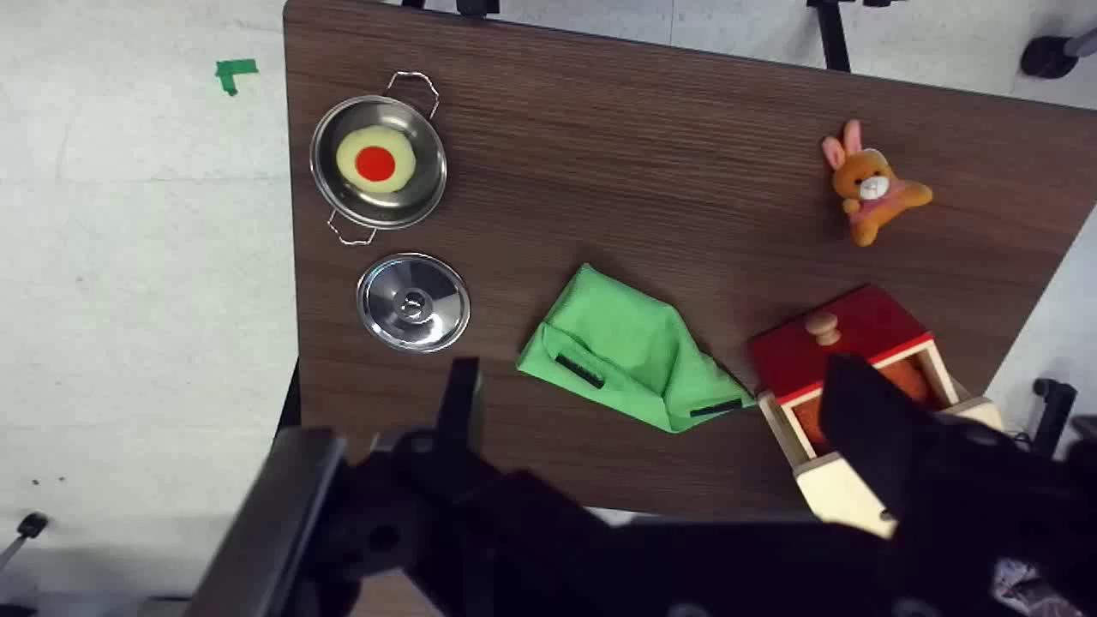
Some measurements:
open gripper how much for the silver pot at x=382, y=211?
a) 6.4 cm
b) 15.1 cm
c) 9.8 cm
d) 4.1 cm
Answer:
c
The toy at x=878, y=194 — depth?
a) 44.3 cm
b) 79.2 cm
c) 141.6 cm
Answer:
a
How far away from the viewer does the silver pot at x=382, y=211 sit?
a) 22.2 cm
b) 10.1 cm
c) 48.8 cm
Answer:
c
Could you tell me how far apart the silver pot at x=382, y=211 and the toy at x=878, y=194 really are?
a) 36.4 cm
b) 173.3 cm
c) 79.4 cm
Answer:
a
